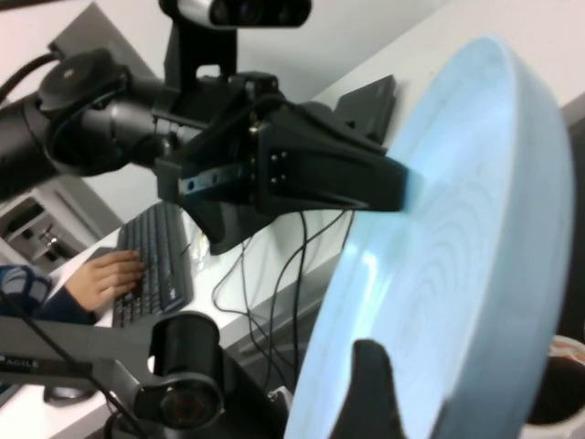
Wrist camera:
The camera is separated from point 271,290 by 774 mm.
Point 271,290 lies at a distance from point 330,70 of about 726 mm.
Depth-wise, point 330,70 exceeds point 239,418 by 810 mm.
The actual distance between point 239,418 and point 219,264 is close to 419 mm.
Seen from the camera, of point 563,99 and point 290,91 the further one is point 290,91.
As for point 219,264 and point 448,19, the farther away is point 448,19.
